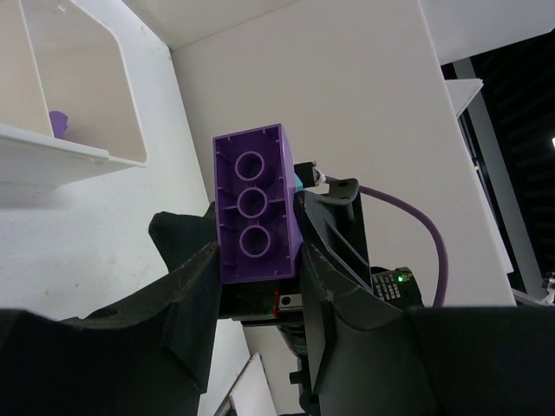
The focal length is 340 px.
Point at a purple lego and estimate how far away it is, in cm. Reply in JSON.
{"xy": [258, 234], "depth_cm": 14.3}
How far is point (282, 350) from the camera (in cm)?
74.2
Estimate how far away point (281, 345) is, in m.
0.743
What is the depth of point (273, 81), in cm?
75.0
